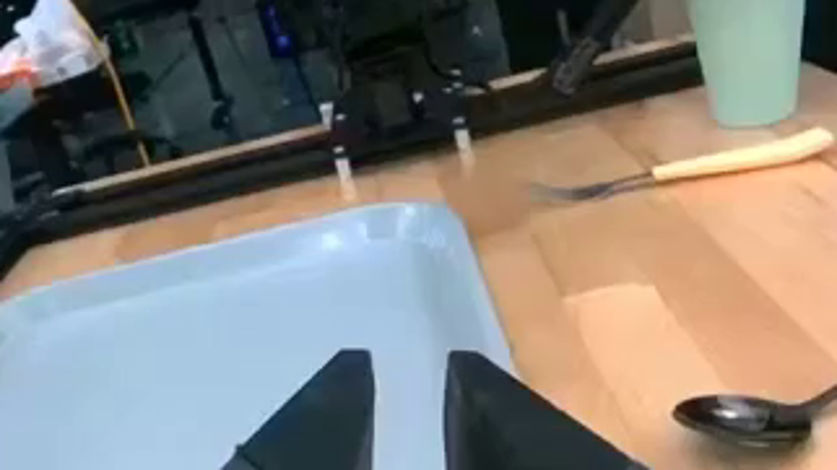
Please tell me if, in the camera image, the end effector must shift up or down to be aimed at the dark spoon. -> down
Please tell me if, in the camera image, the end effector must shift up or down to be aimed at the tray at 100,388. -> down
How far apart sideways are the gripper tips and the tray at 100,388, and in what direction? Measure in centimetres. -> 14.9 centimeters to the left
